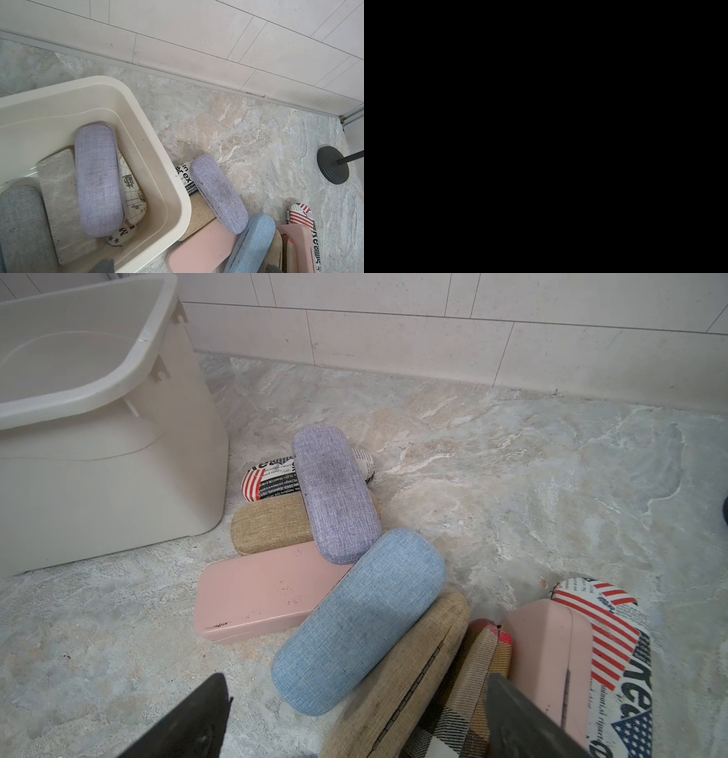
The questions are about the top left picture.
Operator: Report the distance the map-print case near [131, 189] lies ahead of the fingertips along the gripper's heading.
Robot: 21.6 centimeters
